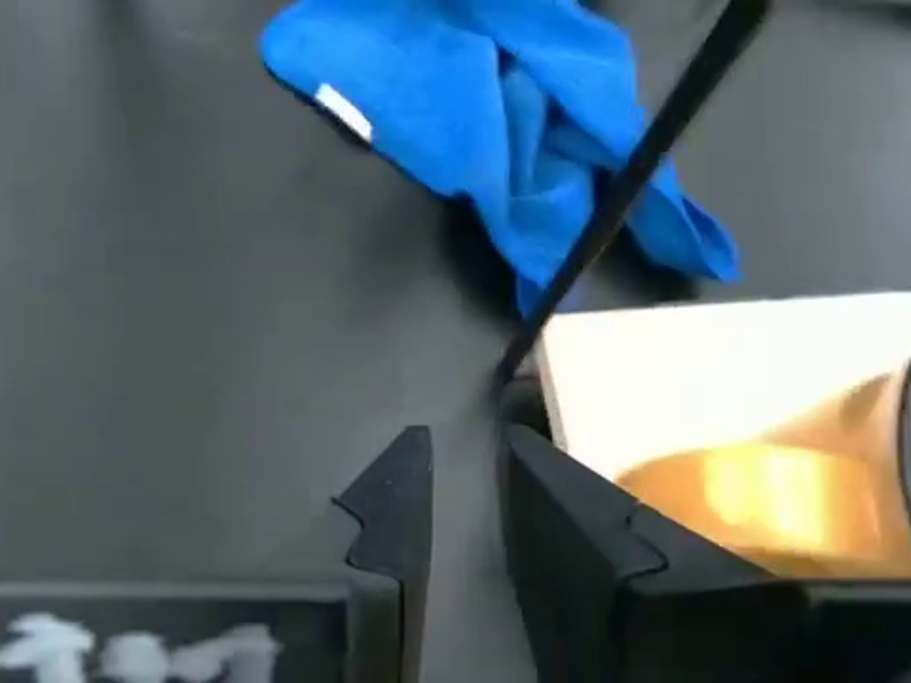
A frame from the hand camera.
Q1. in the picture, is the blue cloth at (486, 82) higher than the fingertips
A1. yes

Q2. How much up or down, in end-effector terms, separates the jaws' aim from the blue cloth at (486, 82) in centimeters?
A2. 7 cm up

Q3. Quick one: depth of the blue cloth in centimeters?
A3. 29 cm

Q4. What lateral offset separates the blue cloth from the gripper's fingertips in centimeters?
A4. 3 cm to the right

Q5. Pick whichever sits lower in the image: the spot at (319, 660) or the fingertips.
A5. the spot at (319, 660)

